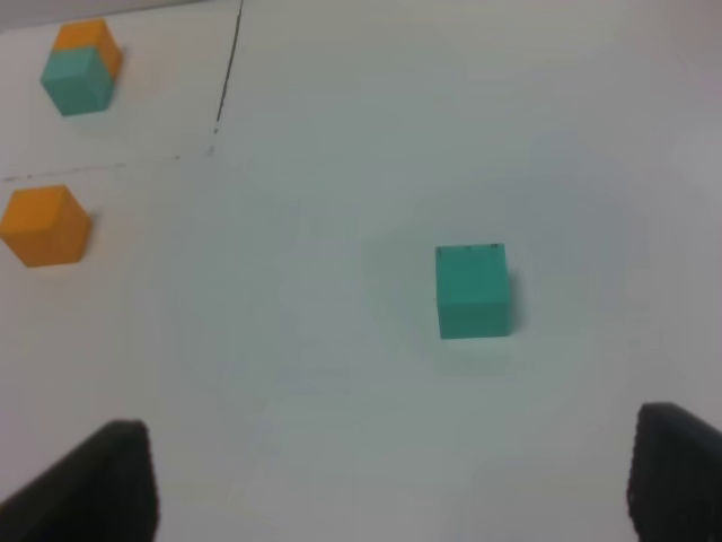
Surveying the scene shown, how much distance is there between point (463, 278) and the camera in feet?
1.273

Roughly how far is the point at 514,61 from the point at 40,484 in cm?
53.0

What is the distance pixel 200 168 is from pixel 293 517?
28.5 centimetres

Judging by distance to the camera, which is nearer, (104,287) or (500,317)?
(500,317)

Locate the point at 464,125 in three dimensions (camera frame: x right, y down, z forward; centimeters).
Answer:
(7.6, -11.0, 51.9)

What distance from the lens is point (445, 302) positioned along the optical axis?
382mm

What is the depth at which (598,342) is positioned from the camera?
0.392 metres

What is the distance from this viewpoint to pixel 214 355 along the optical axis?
1.379ft

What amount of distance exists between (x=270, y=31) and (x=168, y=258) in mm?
267

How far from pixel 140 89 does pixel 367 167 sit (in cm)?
23.4

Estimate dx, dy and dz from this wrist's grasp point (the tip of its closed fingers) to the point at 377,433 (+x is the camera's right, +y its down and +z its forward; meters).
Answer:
(0.005, 0.058, 0.254)

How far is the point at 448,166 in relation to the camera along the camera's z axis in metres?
0.495

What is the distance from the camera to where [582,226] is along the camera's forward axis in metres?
0.446

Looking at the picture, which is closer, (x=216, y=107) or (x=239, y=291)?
(x=239, y=291)

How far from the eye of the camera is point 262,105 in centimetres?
56.8

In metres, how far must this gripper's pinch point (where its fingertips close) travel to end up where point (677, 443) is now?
0.048

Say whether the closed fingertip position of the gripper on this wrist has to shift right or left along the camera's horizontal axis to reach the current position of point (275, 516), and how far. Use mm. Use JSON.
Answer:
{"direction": "left", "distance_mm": 47}

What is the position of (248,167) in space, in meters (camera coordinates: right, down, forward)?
(-0.087, -0.079, 0.523)

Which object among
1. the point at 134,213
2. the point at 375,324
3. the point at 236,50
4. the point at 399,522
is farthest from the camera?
the point at 236,50

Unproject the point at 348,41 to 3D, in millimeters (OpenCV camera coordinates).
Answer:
(-14, -202, 605)

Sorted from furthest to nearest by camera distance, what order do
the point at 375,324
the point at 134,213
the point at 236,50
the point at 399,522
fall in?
the point at 236,50, the point at 134,213, the point at 375,324, the point at 399,522

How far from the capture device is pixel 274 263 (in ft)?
1.508

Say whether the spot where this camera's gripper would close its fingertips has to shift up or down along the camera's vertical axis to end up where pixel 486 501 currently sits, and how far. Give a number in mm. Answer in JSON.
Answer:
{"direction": "down", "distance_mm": 85}

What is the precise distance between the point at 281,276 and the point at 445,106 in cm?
19.5

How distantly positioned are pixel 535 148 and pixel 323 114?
6.65 inches

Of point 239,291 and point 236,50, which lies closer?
point 239,291

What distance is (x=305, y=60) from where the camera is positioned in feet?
1.960
